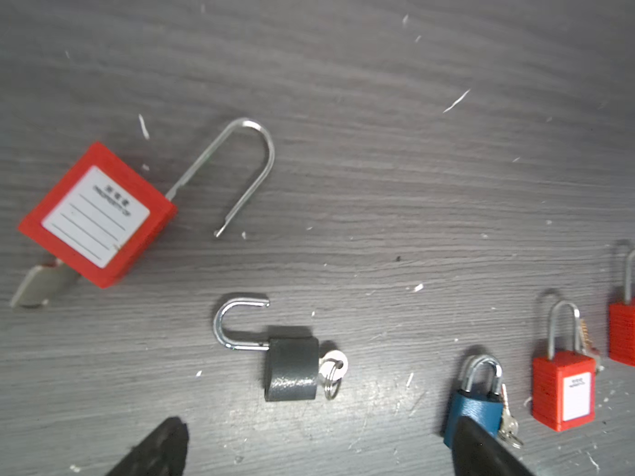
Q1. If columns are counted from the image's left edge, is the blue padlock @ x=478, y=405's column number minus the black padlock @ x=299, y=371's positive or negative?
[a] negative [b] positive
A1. b

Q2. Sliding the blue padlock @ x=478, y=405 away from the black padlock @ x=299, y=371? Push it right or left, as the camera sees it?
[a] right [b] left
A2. a

